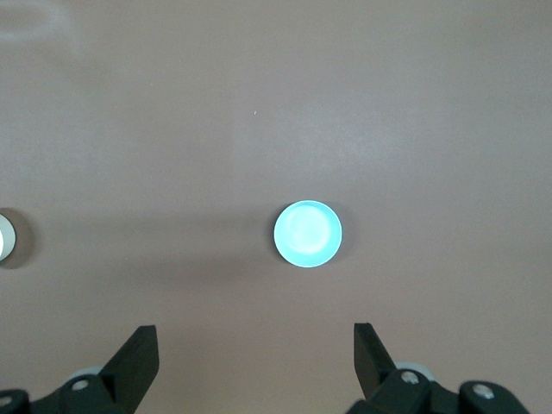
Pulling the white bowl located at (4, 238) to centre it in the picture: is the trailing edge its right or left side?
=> left
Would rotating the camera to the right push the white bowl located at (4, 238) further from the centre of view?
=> yes
